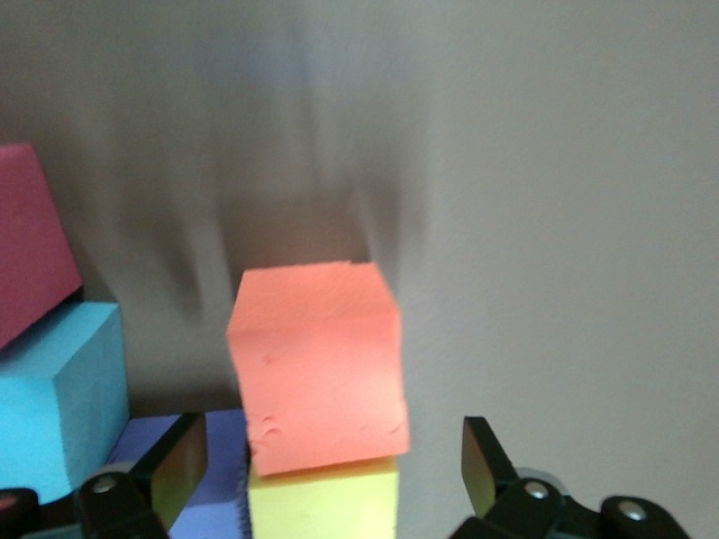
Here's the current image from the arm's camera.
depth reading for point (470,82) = 184 millimetres
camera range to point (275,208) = 190 millimetres
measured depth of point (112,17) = 157 millimetres
